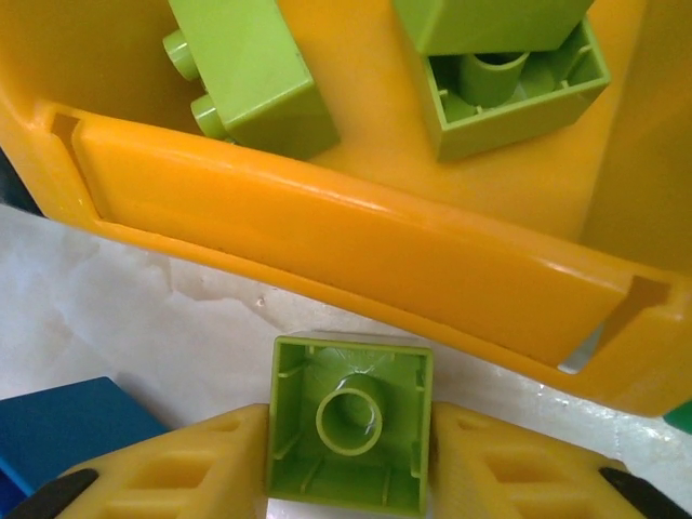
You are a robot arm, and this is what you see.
<question>Does the camera see the surface at <586, 210> at a greater distance than the surface at <181, 165>?</question>
<answer>yes</answer>
<question>Camera distance of the orange-yellow bin located at <357, 261>? Use a full sentence.</question>
<answer>The orange-yellow bin located at <357, 261> has a depth from the camera of 2.7 in.</answer>
<question>The surface at <427, 481> to the surface at <181, 165>, how far? Use a full sentence.</question>
<answer>A straight line from the surface at <427, 481> to the surface at <181, 165> would be 2.8 in long.</answer>
<question>Which one is closer up, the surface at <332, 484> or the surface at <412, 234>? Use a full sentence.</question>
<answer>When the surface at <332, 484> and the surface at <412, 234> are compared by distance to the camera, the closer is the surface at <412, 234>.</answer>
<question>At what distance from the camera does the surface at <89, 163> appear? Use a full sentence.</question>
<answer>From the viewpoint of this photo, the surface at <89, 163> is 2.8 in away.</answer>
<question>What's the depth of the surface at <427, 481> in this frame? Use a full sentence.</question>
<answer>Along the camera's viewing axis, the surface at <427, 481> is 3.2 in out.</answer>
<question>Checking: how far is the surface at <29, 201> from my camera right now? Use a full sentence.</question>
<answer>Judging by eye, the surface at <29, 201> is 3.3 in from the camera.</answer>
